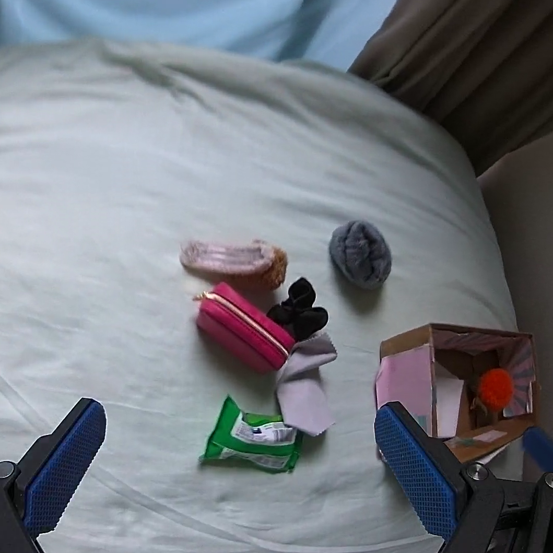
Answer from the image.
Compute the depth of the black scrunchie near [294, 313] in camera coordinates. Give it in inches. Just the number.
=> 13.9
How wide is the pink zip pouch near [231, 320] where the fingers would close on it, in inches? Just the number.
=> 2.1
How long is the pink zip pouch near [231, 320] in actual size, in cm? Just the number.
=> 10.2
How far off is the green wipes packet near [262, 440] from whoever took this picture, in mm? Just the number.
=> 289
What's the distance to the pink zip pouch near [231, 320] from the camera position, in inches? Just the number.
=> 11.5
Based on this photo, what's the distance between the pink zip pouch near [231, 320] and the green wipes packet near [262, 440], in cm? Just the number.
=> 11.9
